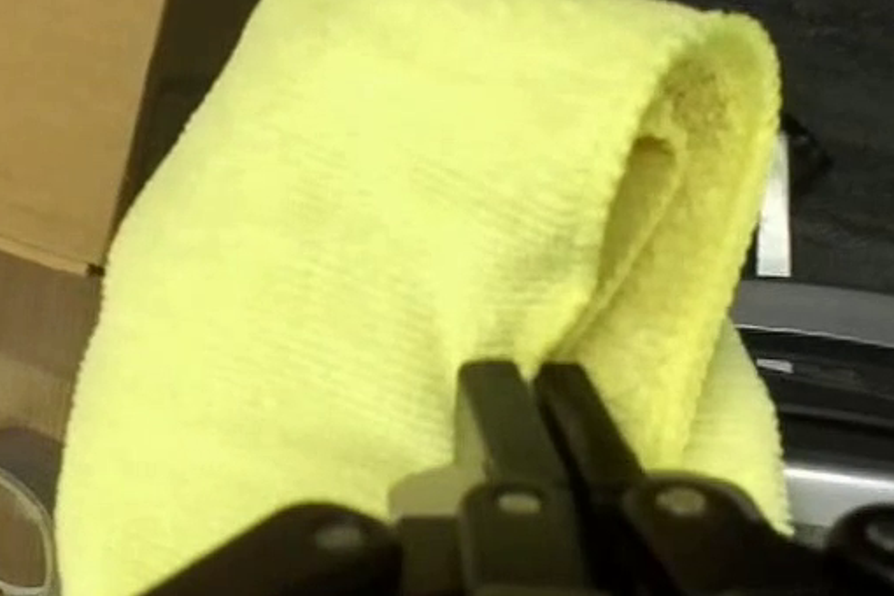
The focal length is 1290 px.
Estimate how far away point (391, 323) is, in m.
0.165
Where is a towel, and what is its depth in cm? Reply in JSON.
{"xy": [456, 190], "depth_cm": 16.2}
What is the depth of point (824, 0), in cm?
114.2
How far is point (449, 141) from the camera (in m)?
0.164
